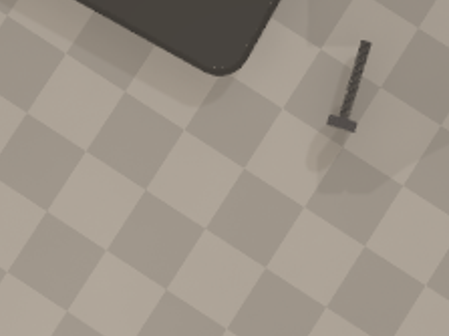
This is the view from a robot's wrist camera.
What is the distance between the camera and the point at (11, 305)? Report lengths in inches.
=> Approximately 10.6 in.
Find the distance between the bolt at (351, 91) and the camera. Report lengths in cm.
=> Close to 25.8 cm.
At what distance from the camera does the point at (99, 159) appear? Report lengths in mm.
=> It's 268 mm away.
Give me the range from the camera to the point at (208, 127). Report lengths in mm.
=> The camera is 266 mm from the point at (208, 127).
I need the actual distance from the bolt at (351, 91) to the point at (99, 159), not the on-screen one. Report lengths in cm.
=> The distance is about 8.6 cm.
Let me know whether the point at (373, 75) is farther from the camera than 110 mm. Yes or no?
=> yes
